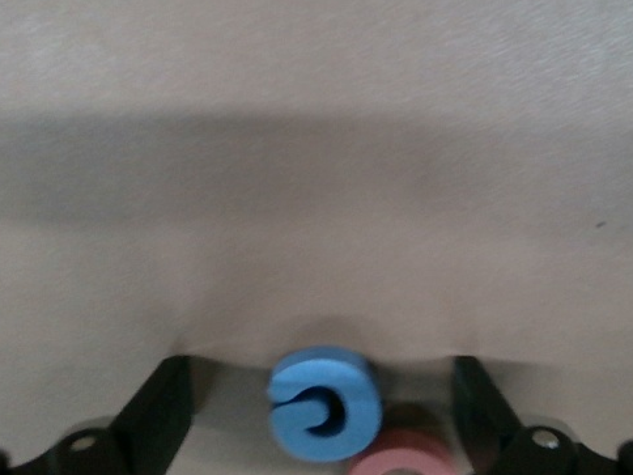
Depth estimate for the blue C-shaped letter located at (x=323, y=397), please. (in inches) Answer: 5.7
